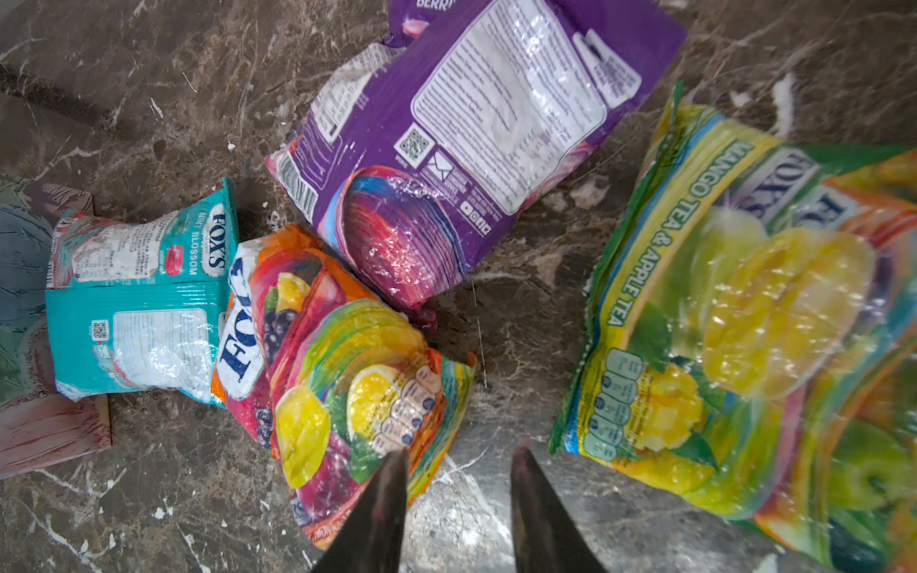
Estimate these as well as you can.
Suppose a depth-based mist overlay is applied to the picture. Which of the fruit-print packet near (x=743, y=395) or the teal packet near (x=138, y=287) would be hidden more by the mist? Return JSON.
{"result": "the teal packet"}
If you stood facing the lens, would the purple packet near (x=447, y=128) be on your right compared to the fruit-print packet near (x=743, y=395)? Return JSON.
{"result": "yes"}
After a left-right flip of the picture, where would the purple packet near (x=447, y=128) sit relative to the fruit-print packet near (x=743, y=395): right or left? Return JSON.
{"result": "right"}
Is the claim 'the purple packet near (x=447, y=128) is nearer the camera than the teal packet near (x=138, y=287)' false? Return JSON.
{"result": "no"}
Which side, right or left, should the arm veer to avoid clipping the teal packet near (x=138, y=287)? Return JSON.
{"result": "right"}
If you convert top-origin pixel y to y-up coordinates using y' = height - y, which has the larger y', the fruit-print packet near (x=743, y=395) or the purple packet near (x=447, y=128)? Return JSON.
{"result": "the purple packet"}
